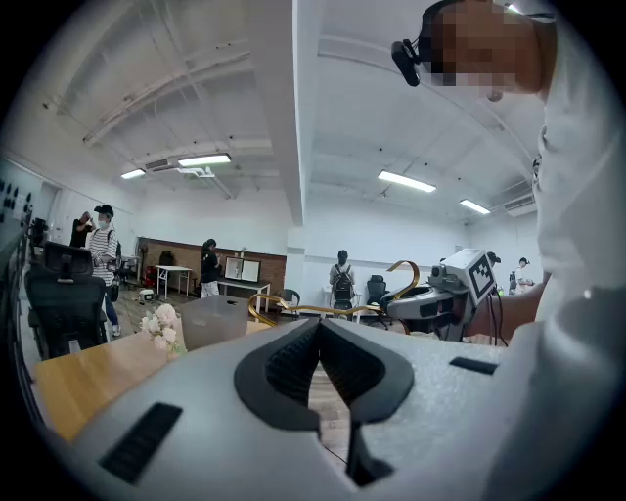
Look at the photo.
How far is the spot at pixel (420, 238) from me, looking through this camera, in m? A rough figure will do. 3.74
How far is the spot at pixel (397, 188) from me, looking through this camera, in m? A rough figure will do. 3.23
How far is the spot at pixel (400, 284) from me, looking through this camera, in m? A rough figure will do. 3.54
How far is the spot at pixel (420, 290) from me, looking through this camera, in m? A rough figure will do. 0.22
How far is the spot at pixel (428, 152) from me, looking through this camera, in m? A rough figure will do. 2.03
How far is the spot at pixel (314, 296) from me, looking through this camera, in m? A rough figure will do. 3.42
